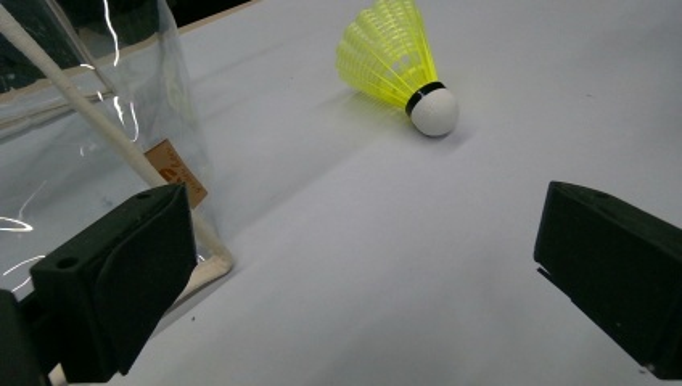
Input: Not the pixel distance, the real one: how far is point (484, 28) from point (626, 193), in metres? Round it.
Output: roughly 0.20 m
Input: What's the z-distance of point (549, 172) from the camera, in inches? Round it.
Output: roughly 7 in
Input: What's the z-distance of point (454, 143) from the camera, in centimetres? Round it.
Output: roughly 20 cm
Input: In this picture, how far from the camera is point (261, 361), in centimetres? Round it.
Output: roughly 13 cm
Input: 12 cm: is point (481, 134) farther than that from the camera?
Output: yes
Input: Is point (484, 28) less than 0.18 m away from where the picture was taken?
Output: no
